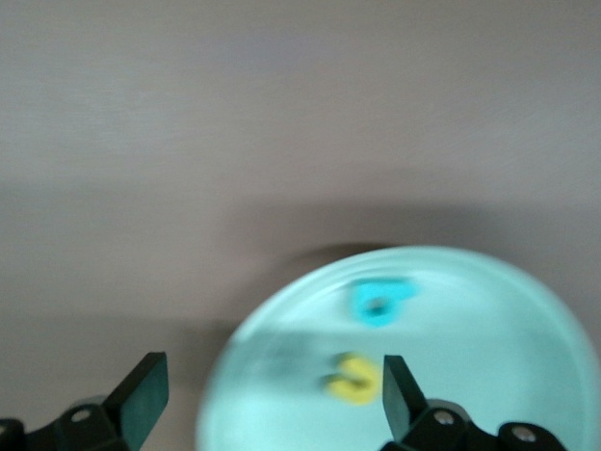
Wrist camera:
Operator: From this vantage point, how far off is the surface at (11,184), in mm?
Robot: 190 mm
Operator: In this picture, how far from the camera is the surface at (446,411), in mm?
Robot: 104 mm
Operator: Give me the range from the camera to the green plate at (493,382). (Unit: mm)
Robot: 202 mm
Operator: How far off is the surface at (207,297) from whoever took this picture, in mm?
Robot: 199 mm
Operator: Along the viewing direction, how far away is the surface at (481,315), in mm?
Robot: 195 mm
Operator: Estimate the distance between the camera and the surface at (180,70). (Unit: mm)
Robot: 184 mm
